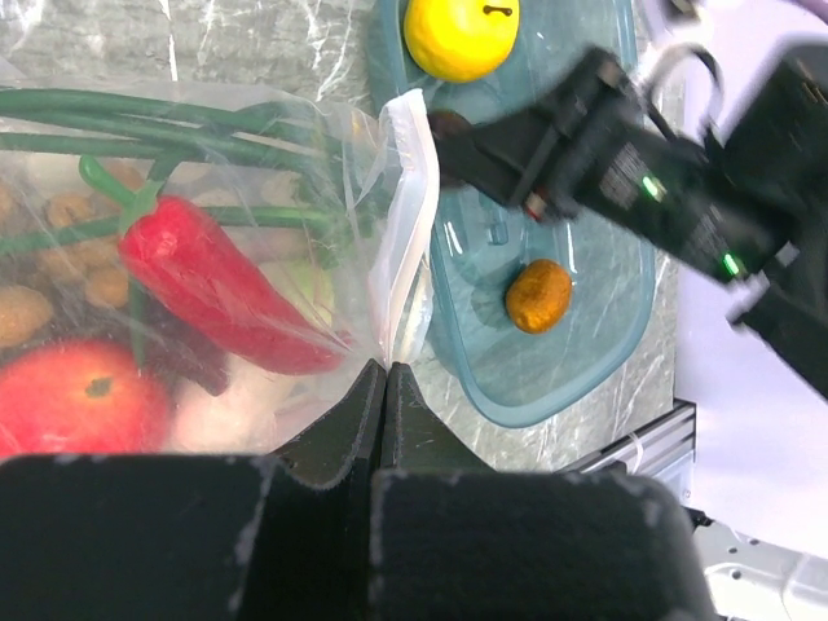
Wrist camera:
Operator: If the image is read out row by row starting from the top, is the red chili near 176,249 reached after the yellow round fruit near 458,39?
Robot: Yes.
Operator: If the arms must not cross, with one working from the image's left and the other from its right, which object goes to the left arm, the yellow round fruit near 458,39 or the red chili near 176,249?
Robot: The red chili.
Operator: In a Ken Burns effect going from the yellow round fruit near 458,39 to the red chili near 176,249, does the view drift right or left?
Robot: Left.
